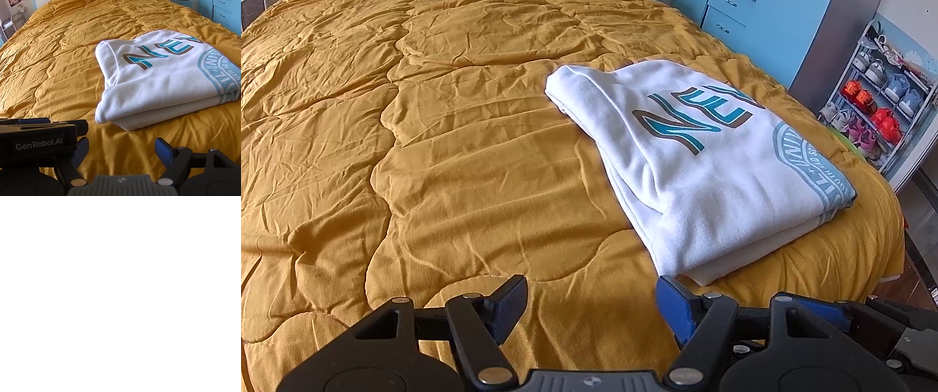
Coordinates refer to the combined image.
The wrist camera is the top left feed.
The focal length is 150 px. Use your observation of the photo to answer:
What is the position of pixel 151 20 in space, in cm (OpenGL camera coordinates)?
(13.4, 34.4, -57.7)

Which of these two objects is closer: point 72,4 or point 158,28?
point 158,28

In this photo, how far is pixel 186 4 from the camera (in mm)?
1377

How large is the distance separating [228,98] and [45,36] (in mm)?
877

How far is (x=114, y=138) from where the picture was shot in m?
0.183

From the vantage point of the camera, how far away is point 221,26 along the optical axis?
18.86 inches

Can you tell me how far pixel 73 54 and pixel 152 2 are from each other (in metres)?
0.816

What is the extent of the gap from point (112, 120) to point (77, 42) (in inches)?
17.28

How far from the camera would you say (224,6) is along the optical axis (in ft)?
3.740

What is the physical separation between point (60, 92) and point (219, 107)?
0.931ft

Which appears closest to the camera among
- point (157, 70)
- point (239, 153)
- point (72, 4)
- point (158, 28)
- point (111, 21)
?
point (239, 153)

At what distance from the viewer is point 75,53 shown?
450 millimetres

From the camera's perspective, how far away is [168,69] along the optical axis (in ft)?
0.747

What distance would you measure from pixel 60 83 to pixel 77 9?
1.306 metres

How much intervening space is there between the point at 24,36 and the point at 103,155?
1.315 meters

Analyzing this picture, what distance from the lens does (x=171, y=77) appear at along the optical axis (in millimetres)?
196

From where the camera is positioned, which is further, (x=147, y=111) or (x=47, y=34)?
(x=47, y=34)

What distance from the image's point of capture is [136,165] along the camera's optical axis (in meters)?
0.161

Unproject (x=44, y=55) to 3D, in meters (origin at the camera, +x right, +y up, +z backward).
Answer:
(-0.300, 0.173, -0.518)

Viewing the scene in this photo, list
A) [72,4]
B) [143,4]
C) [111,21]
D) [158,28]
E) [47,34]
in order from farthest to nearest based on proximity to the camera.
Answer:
[72,4], [143,4], [47,34], [111,21], [158,28]

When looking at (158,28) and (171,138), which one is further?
(158,28)

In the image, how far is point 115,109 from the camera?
178 mm

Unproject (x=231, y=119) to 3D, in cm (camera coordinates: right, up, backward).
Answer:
(15.4, -2.8, -16.0)
